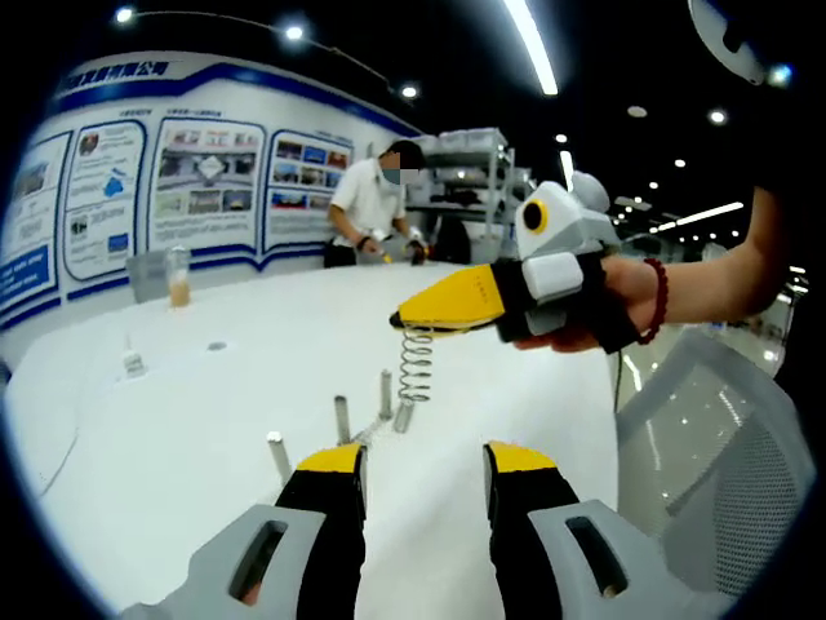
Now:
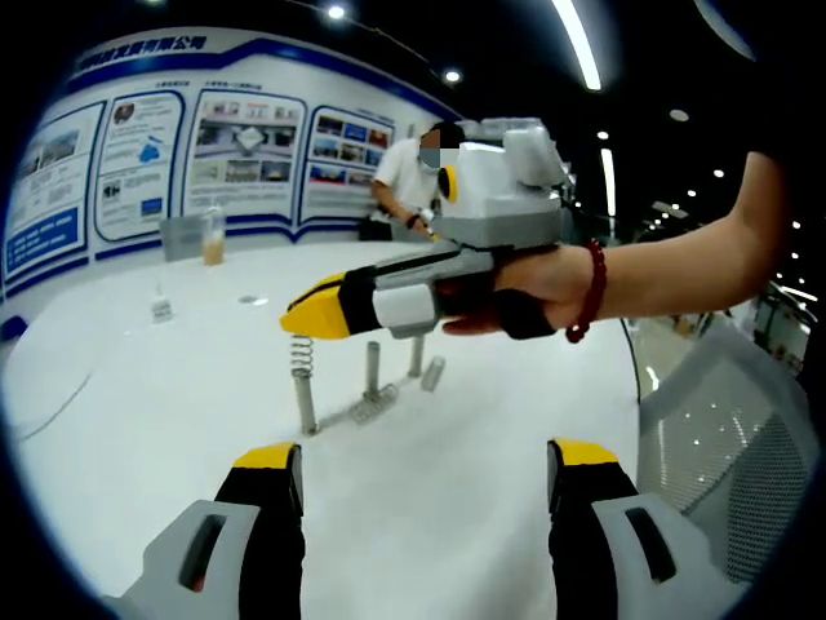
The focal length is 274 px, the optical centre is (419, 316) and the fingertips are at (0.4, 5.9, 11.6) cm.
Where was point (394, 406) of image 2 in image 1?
[370, 450]
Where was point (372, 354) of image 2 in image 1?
[340, 406]
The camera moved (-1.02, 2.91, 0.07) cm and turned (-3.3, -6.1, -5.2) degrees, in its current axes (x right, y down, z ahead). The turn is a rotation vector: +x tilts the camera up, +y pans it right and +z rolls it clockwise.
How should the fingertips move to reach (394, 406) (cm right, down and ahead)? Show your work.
Same point in image 1: (370, 450)
Lens distortion: too large to triangulate
Depth ≈ 24.5 cm
Right of the camera ≈ -2.4 cm
Down from the camera ≈ 8.4 cm
From the fingertips = (right, down, depth) - fingertips = (-2.4, 8.4, 24.5) - (0.4, 5.9, 11.6) = (-2.8, 2.5, 12.9) cm
Between the fingers? no
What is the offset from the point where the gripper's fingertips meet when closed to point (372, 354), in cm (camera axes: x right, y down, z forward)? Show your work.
Same point in image 1: (340, 406)
Lens distortion: too large to triangulate
Depth ≈ 23.0 cm
Right of the camera = (x - centre x) · depth / focal length = (372 - 419) · 23.0 / 274 = -3.9 cm
Down from the camera = (y - centre y) · depth / focal length = (354 - 316) · 23.0 / 274 = 3.2 cm
From the fingertips = (right, down, depth) - fingertips = (-3.9, 3.2, 23.0) - (0.4, 5.9, 11.6) = (-4.3, -2.7, 11.4) cm
Between the fingers? no
